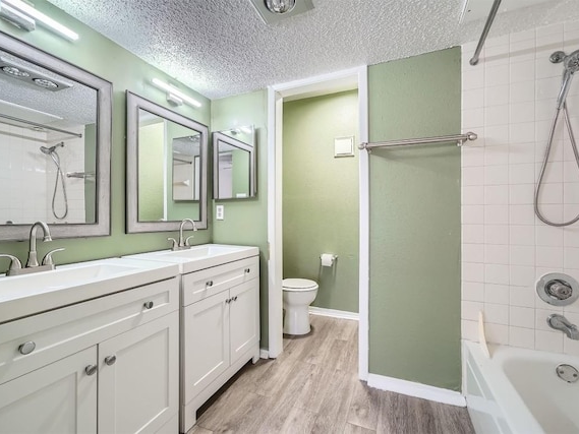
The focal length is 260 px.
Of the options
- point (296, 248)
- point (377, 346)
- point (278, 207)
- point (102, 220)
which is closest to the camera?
point (102, 220)

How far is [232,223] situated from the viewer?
220 cm

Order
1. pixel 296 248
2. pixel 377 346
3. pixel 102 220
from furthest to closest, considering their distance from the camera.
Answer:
1. pixel 296 248
2. pixel 377 346
3. pixel 102 220

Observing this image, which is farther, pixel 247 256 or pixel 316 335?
pixel 316 335

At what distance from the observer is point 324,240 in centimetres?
287

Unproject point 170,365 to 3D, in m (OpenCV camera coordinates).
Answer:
(-0.58, 0.72, 1.25)

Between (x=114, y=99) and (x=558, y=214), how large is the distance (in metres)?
2.55

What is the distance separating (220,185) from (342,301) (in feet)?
5.84

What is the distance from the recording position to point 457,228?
1.58m

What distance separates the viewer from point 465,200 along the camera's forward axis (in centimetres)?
156

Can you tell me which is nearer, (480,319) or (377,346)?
(480,319)

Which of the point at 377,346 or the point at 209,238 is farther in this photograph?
the point at 209,238

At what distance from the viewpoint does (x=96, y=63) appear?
1.43 meters

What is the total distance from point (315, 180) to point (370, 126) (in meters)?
1.18

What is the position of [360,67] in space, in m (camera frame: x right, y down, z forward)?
(0.49, -1.02, 1.78)

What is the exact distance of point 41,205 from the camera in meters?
1.22

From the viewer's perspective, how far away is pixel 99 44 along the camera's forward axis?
1.44 metres

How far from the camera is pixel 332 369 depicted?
6.23ft

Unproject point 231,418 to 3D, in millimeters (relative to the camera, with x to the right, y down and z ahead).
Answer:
(-320, 1107, 1422)

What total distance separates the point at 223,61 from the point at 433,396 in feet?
8.23

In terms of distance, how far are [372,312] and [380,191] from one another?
2.70 feet

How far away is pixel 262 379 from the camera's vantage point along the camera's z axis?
177cm

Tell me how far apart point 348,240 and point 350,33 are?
1.86 m
